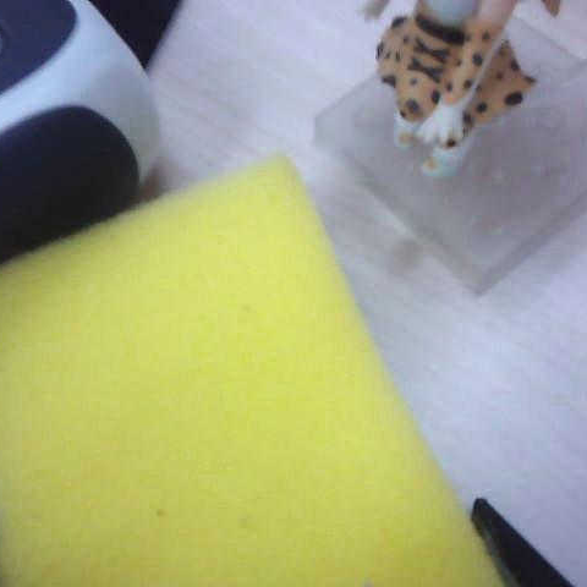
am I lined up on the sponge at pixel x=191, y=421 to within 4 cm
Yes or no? Yes.
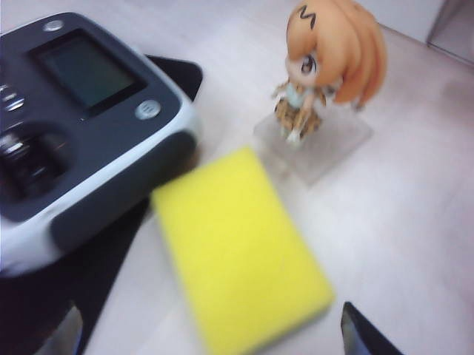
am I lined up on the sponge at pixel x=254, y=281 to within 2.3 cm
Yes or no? No.
